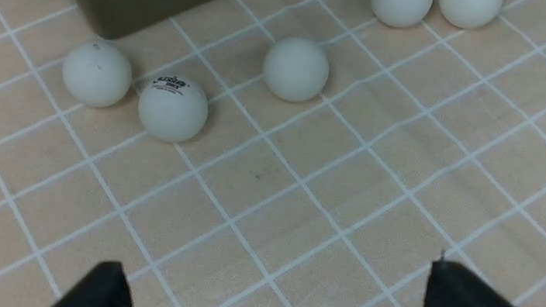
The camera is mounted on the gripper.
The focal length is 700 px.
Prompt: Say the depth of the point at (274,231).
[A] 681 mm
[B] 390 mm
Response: B

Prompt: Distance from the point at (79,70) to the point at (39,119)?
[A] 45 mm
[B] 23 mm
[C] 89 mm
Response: A

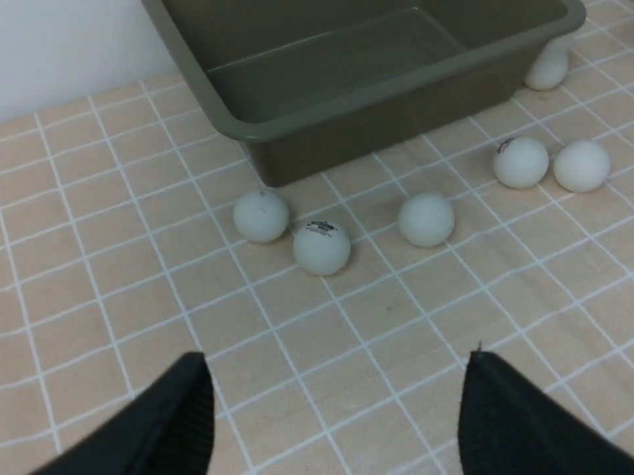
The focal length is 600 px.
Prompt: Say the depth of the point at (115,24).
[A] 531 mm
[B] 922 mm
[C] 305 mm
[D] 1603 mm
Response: A

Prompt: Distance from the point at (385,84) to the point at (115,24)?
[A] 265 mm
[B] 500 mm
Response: A

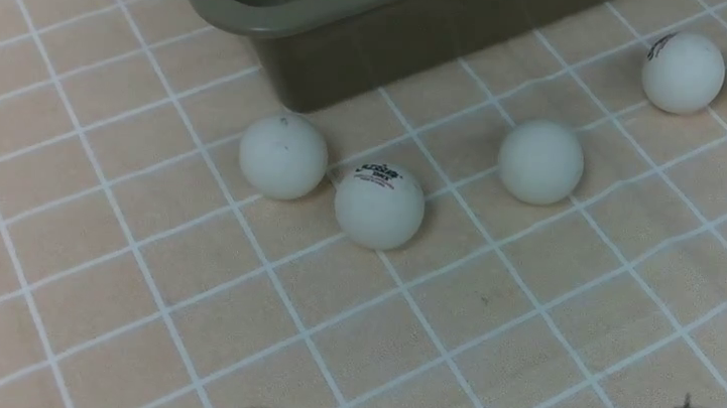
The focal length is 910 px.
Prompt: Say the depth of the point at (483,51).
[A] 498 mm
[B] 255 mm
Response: A

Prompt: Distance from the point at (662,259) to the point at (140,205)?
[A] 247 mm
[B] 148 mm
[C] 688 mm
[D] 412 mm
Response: A

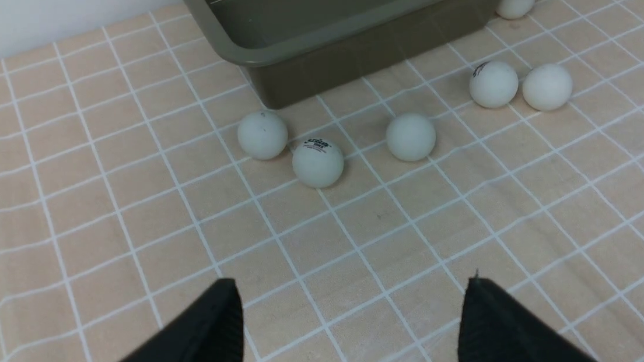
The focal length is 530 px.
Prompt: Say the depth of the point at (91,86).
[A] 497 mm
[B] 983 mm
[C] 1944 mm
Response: A

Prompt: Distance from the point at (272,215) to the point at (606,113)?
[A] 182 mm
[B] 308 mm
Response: B

